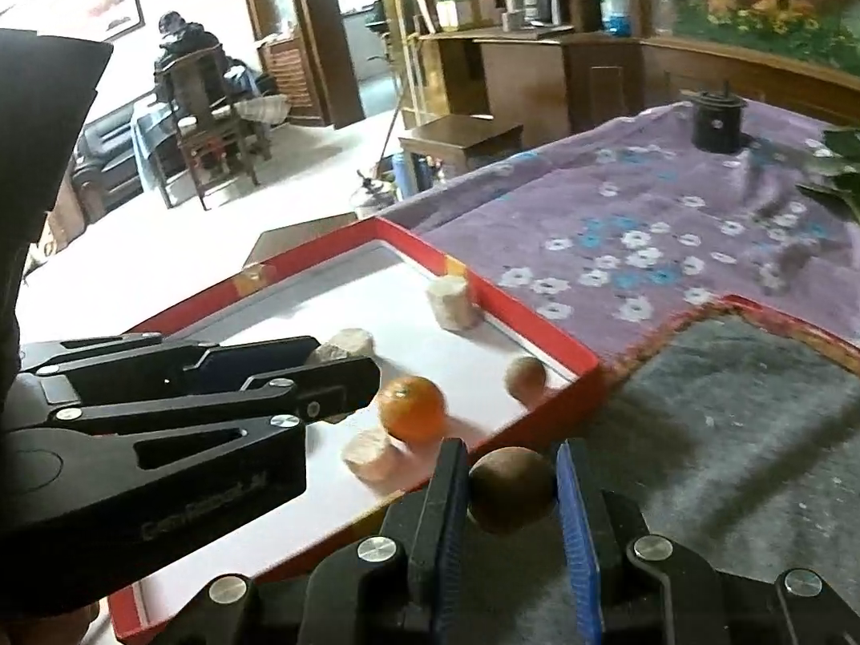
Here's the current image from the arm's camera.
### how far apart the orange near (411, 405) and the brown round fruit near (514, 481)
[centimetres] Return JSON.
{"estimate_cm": 11.7}

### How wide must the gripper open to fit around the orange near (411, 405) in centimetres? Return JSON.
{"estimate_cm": 3.2}

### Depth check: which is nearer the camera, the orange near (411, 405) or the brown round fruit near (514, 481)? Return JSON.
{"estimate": "brown round fruit"}

